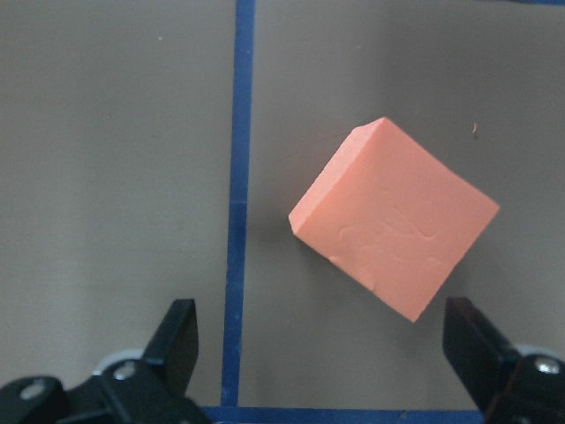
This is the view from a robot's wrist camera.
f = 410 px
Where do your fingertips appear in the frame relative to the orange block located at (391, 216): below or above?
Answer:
Below.
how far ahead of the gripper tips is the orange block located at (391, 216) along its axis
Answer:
Approx. 1.6 centimetres.
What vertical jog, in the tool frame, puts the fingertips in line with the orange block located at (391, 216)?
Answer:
3.4 centimetres up.
